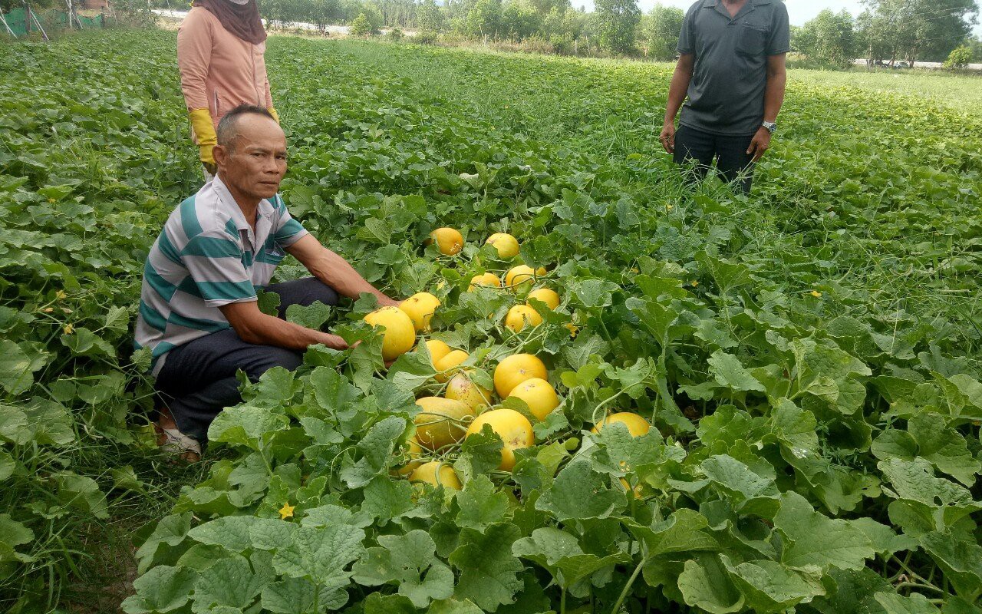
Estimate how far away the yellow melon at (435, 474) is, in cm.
184.9
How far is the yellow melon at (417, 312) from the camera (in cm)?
286.5
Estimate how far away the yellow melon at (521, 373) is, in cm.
223.4
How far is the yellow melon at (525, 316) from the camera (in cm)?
256.6
